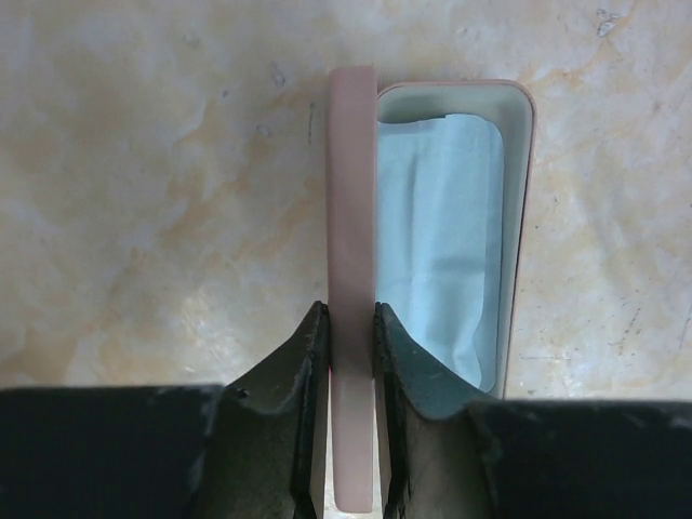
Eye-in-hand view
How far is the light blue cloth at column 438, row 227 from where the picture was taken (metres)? 0.196
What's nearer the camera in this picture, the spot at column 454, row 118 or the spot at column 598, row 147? spot at column 454, row 118
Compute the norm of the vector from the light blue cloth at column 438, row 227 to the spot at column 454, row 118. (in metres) 0.048
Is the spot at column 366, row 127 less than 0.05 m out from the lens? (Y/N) N
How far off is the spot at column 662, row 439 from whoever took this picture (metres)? 0.031
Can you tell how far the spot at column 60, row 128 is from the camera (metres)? 0.185
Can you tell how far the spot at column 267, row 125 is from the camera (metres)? 0.194
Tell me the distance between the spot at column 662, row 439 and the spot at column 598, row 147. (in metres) 0.222
